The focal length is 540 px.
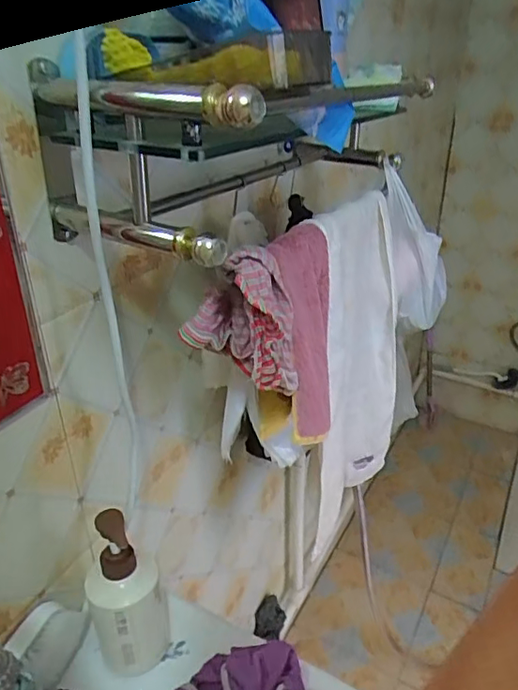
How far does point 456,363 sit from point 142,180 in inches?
80.66

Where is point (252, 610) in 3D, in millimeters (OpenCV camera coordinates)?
(-14, 591, 1207)

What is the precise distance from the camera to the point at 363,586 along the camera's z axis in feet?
5.225

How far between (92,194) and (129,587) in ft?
1.250

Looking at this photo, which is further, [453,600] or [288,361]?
[453,600]

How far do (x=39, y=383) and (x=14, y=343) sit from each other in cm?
5.5

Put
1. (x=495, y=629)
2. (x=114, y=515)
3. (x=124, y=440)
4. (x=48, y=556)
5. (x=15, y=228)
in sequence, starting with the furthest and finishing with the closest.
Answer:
(x=124, y=440) → (x=48, y=556) → (x=114, y=515) → (x=15, y=228) → (x=495, y=629)

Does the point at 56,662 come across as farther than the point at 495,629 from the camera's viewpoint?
Yes

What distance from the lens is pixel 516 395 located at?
2144 mm

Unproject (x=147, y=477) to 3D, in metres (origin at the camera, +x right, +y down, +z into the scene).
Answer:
(-0.148, 0.177, 0.724)

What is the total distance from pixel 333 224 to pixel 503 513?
64.79 inches

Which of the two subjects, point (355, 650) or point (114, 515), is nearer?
point (114, 515)

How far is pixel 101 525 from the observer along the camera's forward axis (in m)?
0.535

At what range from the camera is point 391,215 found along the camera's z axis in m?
0.814

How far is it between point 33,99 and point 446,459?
1.973m

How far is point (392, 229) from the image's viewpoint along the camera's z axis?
0.814 meters

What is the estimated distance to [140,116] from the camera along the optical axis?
1.359 feet

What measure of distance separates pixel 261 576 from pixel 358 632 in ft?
1.482

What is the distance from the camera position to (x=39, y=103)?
17.67 inches

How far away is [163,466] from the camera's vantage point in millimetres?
749

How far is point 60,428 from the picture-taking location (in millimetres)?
563

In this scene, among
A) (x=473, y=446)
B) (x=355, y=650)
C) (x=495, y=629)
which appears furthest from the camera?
(x=473, y=446)

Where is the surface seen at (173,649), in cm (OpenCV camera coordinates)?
(-9.8, 34.7, 61.8)
